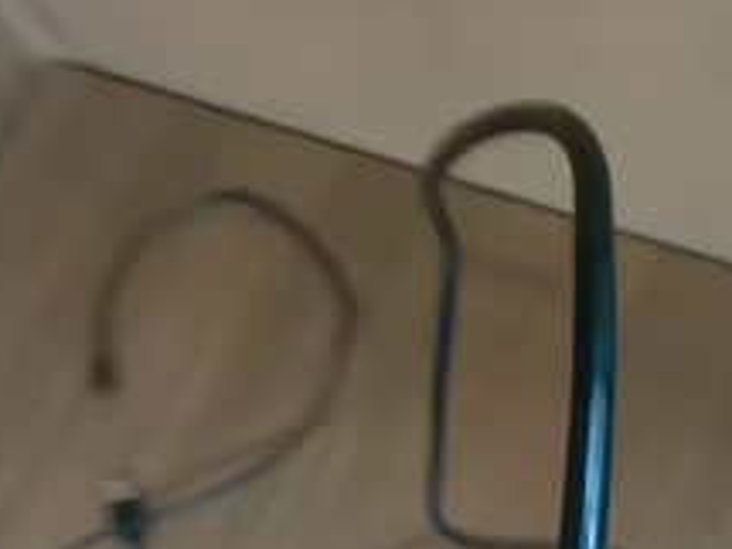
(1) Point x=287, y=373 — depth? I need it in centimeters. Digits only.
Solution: 58.2
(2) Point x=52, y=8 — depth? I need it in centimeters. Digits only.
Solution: 66.1
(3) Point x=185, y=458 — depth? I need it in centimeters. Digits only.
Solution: 57.8
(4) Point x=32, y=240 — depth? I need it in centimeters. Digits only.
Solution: 66.6
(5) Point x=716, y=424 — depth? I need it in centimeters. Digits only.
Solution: 50.2
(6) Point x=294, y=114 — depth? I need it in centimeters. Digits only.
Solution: 63.1
